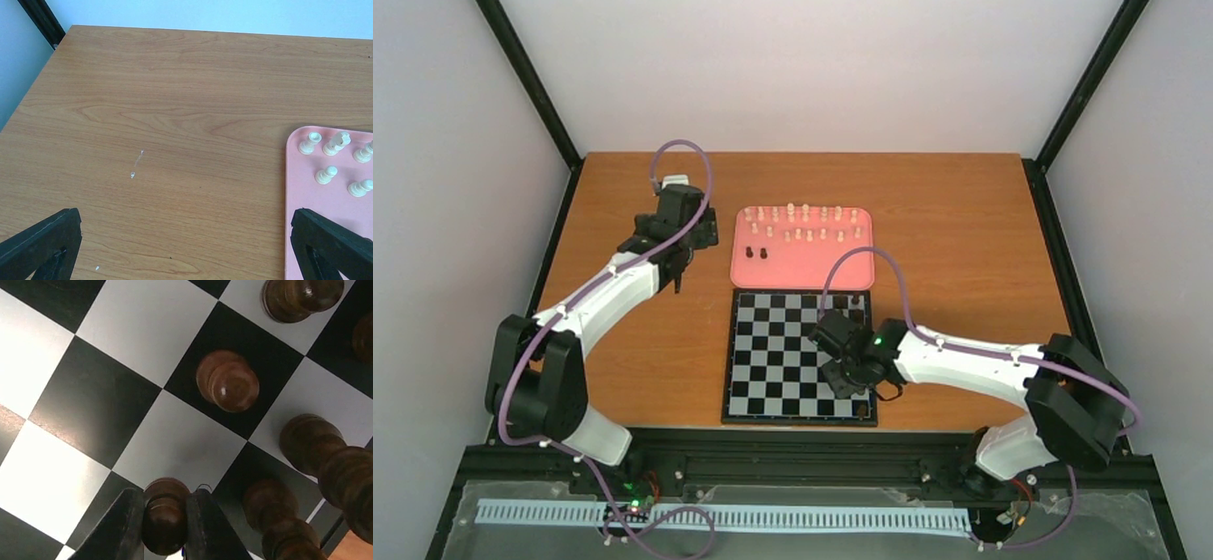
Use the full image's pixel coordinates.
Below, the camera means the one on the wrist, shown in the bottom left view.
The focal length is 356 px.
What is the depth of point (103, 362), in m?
0.110
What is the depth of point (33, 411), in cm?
11.2
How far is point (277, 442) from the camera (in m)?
0.112
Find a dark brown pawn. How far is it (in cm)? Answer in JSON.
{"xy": [166, 511], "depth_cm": 8.3}
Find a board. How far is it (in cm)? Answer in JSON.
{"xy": [146, 313], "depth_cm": 10.7}
